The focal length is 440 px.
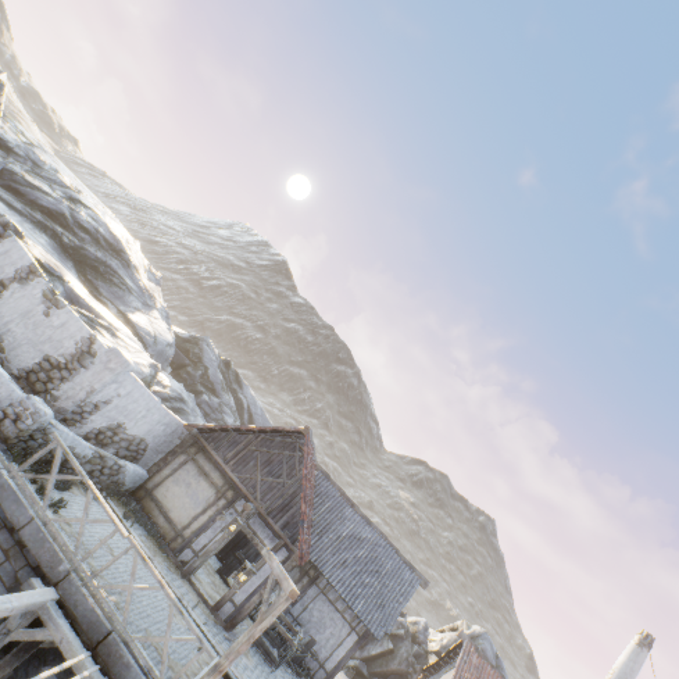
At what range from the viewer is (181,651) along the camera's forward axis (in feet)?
34.8

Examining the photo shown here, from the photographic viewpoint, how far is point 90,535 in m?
11.3

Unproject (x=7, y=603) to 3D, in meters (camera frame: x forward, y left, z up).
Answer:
(7.45, 5.34, -4.27)

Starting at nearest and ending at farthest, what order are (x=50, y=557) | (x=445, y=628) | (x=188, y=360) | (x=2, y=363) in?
(x=50, y=557) < (x=2, y=363) < (x=445, y=628) < (x=188, y=360)

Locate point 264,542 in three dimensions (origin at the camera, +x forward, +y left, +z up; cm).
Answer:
(1506, 249, -684)

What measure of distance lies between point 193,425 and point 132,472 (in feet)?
7.72

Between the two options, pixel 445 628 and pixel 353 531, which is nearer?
pixel 353 531

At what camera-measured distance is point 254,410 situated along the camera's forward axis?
37.5 metres

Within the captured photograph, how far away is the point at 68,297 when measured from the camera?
19.6 m

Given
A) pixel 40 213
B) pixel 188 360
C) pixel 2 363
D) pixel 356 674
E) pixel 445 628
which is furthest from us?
pixel 188 360

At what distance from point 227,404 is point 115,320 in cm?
1299

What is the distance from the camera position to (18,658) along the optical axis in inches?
337

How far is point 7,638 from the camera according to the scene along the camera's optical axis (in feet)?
26.9

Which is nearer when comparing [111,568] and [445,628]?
[111,568]

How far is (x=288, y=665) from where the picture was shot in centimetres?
1673

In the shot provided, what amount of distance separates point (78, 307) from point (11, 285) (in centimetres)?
676

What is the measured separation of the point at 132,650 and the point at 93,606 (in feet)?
3.79

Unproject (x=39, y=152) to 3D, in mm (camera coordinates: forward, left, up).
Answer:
(27003, 17381, 10879)

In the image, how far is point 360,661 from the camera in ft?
83.8

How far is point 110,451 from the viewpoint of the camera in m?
14.4

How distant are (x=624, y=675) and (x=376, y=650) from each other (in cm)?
1288

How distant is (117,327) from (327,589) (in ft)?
51.1

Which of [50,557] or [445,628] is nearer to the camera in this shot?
[50,557]
